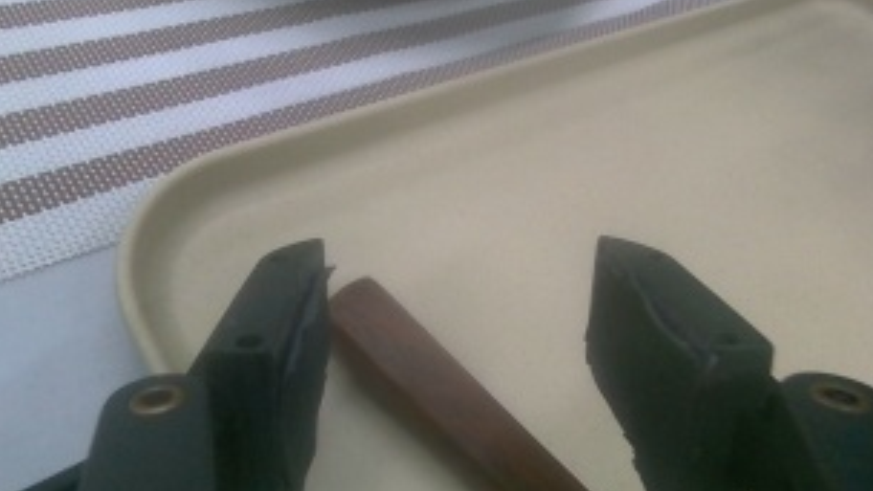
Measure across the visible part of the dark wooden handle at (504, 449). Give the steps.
Physical size ~ 1.3 cm
Edge pixels: (474, 479), (523, 431)
Apparent size = sqrt((523 - 474)**2 + (479 - 431)**2) = 69 px
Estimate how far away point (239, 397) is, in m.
0.070
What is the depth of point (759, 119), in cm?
22.3
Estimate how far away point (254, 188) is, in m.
0.146
